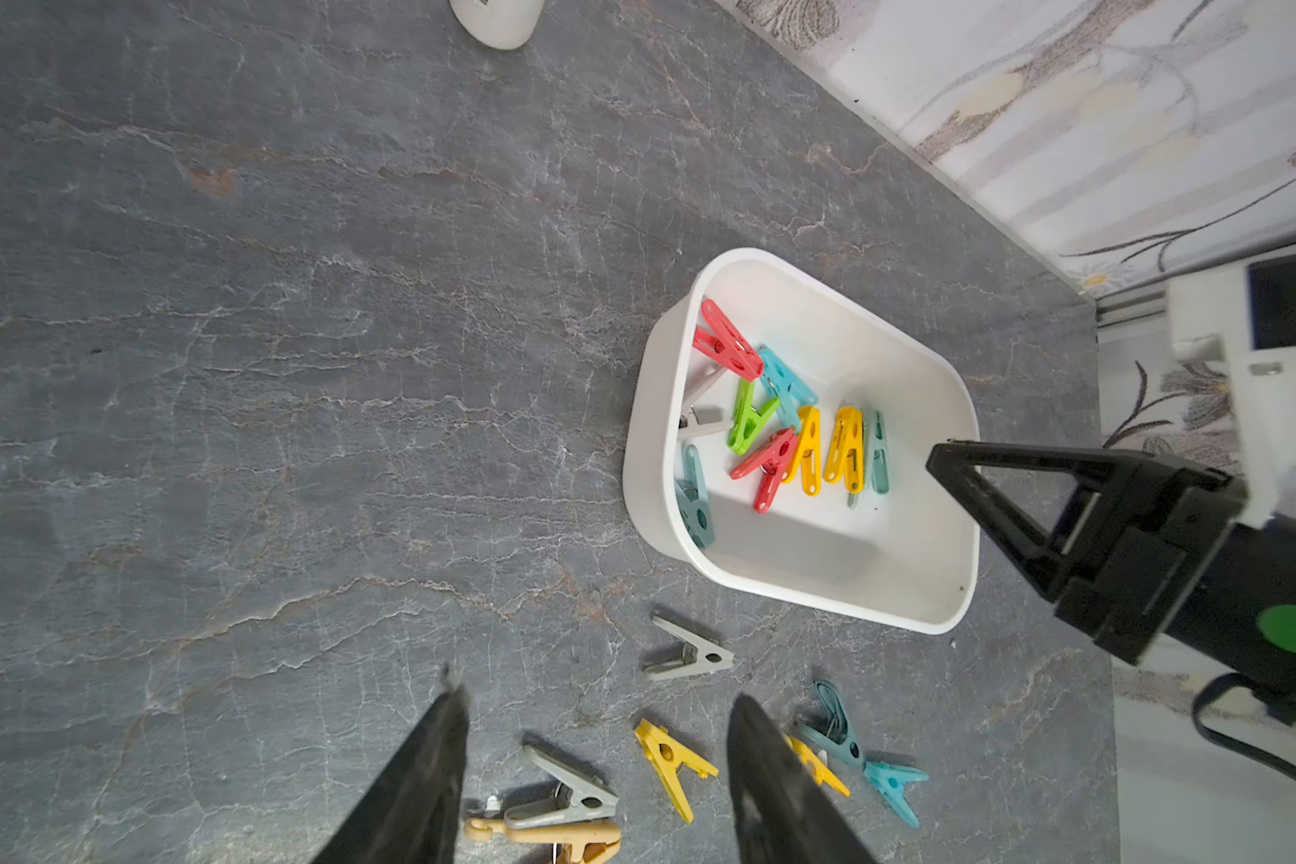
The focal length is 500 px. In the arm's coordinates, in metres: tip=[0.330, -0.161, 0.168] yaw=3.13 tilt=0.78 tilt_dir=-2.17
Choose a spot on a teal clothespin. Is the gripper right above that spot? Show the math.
Teal clothespin: at (692, 496)
Spot straight below the gripper: (430, 597)
Gap right in the picture ≈ 0.146 m
Gap up in the picture ≈ 0.044 m
Picture right, in the arm's axes = (cos(yaw), sin(yaw)) = (cos(3.13), sin(3.13)) = (-1.000, 0.012)
Picture up, in the arm's axes = (-sin(yaw), cos(yaw)) = (-0.012, -1.000)
Move = gap right * picture right + gap up * picture up = 0.146 * (-1.000, 0.012) + 0.044 * (-0.012, -1.000) = (-0.147, -0.042) m
New position = tip + move = (0.330, -0.161) + (-0.147, -0.042) = (0.183, -0.203) m
Length of the move = sqrt((-0.147)^2 + (-0.042)^2) = 0.153 m
Lined up (within 0.02 m)? 0.153 >= 0.02, so no
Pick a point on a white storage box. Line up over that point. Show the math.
White storage box: at (881, 561)
Spot straight below the gripper: (430, 597)
Gap right in the picture ≈ 0.305 m
Gap up in the picture ≈ 0.003 m
Picture right, in the arm's axes = (cos(yaw), sin(yaw)) = (cos(3.13), sin(3.13)) = (-1.000, 0.012)
Picture up, in the arm's axes = (-sin(yaw), cos(yaw)) = (-0.012, -1.000)
Move = gap right * picture right + gap up * picture up = 0.305 * (-1.000, 0.012) + 0.003 * (-0.012, -1.000) = (-0.305, 0.001) m
New position = tip + move = (0.330, -0.161) + (-0.305, 0.001) = (0.025, -0.160) m
Length of the move = sqrt((-0.305)^2 + 0.001^2) = 0.305 m
Lined up to begin with (within 0.02 m)? 0.305 >= 0.02, so no
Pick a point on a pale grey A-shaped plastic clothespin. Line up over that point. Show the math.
Pale grey A-shaped plastic clothespin: at (583, 801)
Spot straight below the gripper: (430, 597)
Gap right in the picture ≈ 0.076 m
Gap up in the picture ≈ -0.096 m
Picture right, in the arm's axes = (cos(yaw), sin(yaw)) = (cos(3.13), sin(3.13)) = (-1.000, 0.012)
Picture up, in the arm's axes = (-sin(yaw), cos(yaw)) = (-0.012, -1.000)
Move = gap right * picture right + gap up * picture up = 0.076 * (-1.000, 0.012) + (-0.096) * (-0.012, -1.000) = (-0.075, 0.097) m
New position = tip + move = (0.330, -0.161) + (-0.075, 0.097) = (0.255, -0.064) m
Length of the move = sqrt((-0.075)^2 + 0.097^2) = 0.123 m
Lined up to begin with (within 0.02 m)? 0.123 >= 0.02, so no
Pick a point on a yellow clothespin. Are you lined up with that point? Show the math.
Yellow clothespin: at (667, 754)
Spot straight below the gripper: (430, 597)
Gap right in the picture ≈ 0.125 m
Gap up in the picture ≈ -0.085 m
Picture right, in the arm's axes = (cos(yaw), sin(yaw)) = (cos(3.13), sin(3.13)) = (-1.000, 0.012)
Picture up, in the arm's axes = (-sin(yaw), cos(yaw)) = (-0.012, -1.000)
Move = gap right * picture right + gap up * picture up = 0.125 * (-1.000, 0.012) + (-0.085) * (-0.012, -1.000) = (-0.124, 0.087) m
New position = tip + move = (0.330, -0.161) + (-0.124, 0.087) = (0.206, -0.074) m
Length of the move = sqrt((-0.124)^2 + 0.087^2) = 0.151 m
Lined up (within 0.02 m)? 0.151 >= 0.02, so no
